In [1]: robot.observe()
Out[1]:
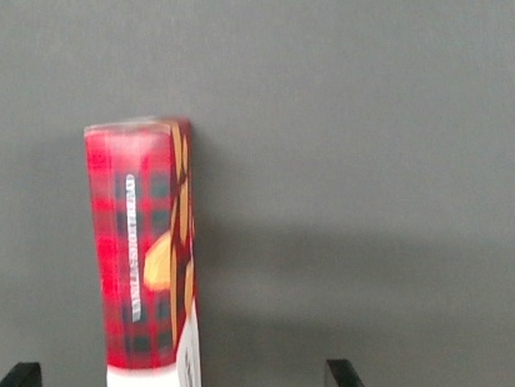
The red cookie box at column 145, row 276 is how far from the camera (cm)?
Roughly 22.6 centimetres.

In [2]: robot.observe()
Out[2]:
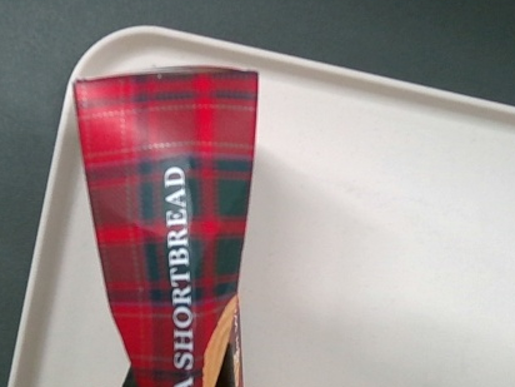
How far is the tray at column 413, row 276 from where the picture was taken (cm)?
Roughly 23.3 centimetres.

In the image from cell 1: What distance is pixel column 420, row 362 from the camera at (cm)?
Roughly 35.4 centimetres.

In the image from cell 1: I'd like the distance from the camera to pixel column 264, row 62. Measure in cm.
Roughly 31.1 centimetres.

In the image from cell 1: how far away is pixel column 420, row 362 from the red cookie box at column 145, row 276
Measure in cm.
Roughly 22.8 centimetres.

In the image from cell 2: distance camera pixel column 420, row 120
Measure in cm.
Roughly 23.4 centimetres.

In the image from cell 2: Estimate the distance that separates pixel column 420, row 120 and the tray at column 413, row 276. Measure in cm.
Roughly 7.3 centimetres.

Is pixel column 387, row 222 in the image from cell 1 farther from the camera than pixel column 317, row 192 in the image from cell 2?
Yes.

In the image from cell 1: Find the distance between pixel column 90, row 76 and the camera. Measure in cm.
Roughly 30.2 centimetres.

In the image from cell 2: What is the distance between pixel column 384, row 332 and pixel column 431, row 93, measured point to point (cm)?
Roughly 11.3 centimetres.

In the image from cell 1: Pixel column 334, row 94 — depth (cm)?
Roughly 31.8 centimetres.

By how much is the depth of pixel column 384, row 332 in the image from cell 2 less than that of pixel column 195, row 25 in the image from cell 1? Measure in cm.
7.3 centimetres.

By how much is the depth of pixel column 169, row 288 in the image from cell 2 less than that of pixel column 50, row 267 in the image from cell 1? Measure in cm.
21.3 centimetres.

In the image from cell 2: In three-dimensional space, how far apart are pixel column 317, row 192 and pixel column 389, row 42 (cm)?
Roughly 7.7 centimetres.

